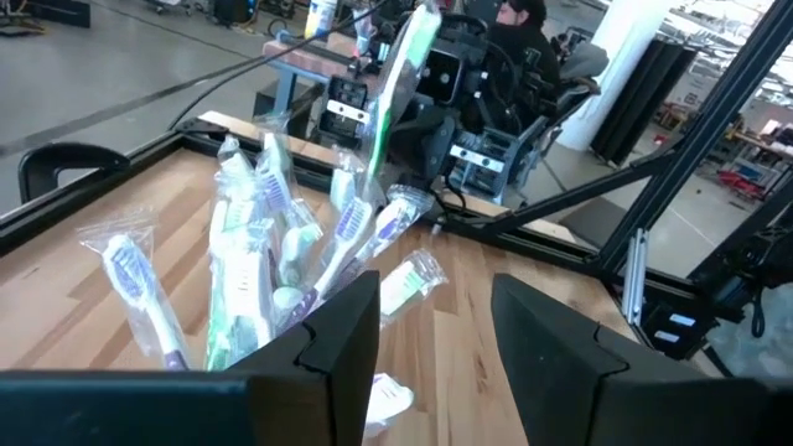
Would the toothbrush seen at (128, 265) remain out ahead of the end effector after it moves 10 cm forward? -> No.
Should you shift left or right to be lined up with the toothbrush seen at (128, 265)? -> left
